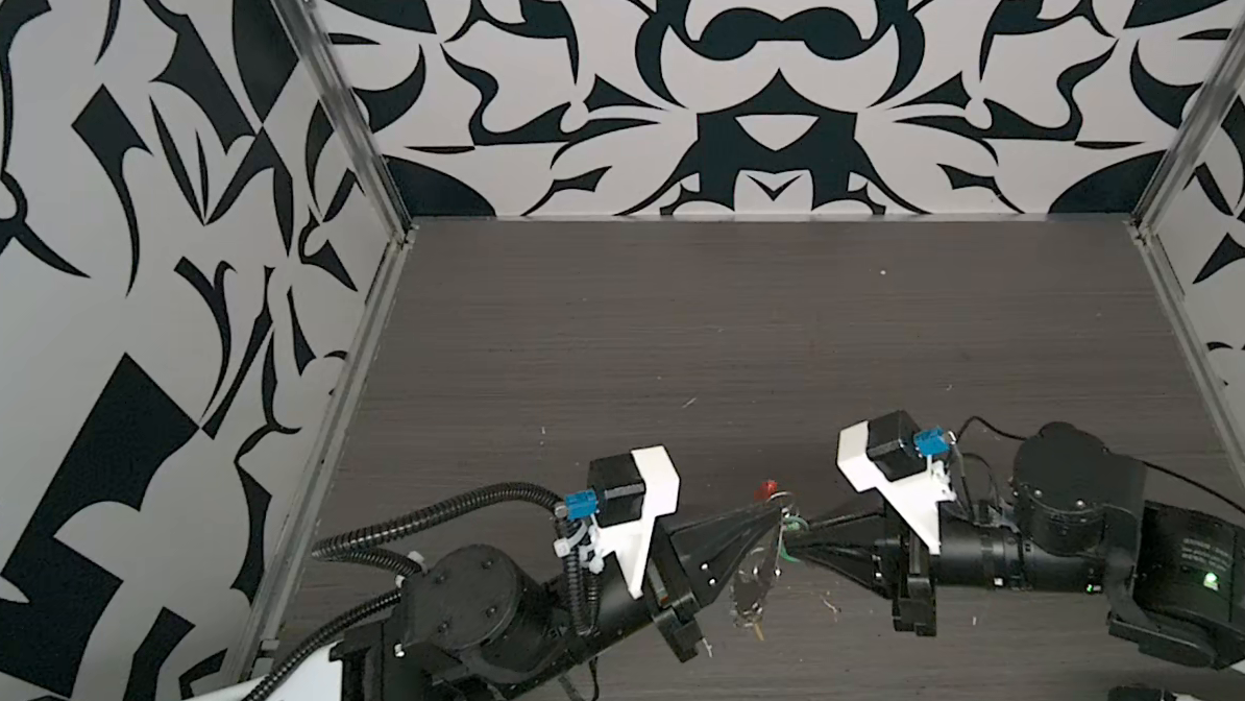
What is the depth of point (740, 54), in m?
1.060
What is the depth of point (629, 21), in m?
1.019
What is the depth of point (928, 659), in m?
0.825
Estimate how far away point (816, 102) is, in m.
1.127
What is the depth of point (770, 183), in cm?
122.9
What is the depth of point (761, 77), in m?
1.091
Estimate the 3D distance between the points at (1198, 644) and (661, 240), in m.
0.953
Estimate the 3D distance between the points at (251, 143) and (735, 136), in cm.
61.7
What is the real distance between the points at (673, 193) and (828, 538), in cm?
79.8
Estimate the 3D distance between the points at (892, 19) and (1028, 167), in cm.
33.8
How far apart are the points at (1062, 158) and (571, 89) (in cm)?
73.0
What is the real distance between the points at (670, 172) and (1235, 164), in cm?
78.9
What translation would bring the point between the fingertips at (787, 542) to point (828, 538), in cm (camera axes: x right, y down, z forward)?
2.6, -1.0, -2.5
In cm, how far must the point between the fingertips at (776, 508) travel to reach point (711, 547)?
5.6
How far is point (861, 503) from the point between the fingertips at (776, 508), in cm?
5.8
